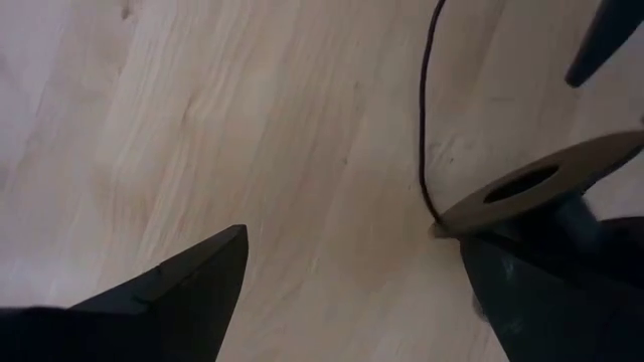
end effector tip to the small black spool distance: 6 centimetres
